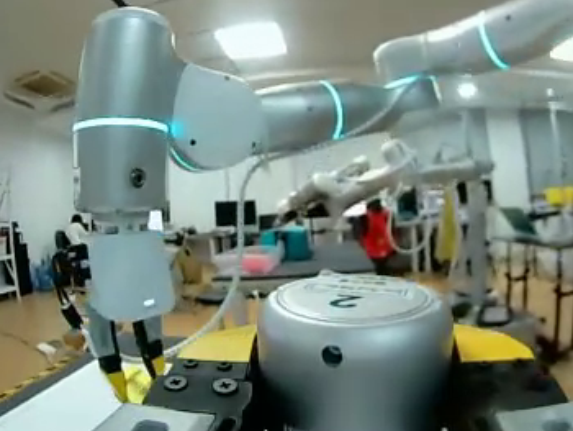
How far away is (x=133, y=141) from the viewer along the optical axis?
275 millimetres

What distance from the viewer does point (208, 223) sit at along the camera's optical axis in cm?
540.7

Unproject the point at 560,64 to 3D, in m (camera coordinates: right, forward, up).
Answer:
(3.378, 3.041, 1.875)

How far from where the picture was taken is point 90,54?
0.851 ft

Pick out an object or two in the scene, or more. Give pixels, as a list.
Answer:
- probe (354, 403)

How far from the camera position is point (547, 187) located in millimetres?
4211

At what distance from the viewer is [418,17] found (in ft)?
8.40

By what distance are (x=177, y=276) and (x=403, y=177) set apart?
2.81 m

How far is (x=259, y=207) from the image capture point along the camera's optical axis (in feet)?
17.29

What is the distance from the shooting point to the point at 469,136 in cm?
184.7

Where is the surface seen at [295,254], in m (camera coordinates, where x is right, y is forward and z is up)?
(0.045, 1.849, -0.209)

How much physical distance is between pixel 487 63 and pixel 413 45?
0.14 m

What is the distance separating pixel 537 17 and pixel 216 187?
5257 mm

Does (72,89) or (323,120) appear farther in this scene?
(72,89)

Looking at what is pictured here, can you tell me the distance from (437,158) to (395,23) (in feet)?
5.52

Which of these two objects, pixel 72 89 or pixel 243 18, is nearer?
pixel 243 18

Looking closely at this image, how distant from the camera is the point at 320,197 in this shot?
5.142 feet

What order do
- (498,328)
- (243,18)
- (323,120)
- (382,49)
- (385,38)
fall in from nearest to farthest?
(323,120) < (382,49) < (498,328) < (243,18) < (385,38)
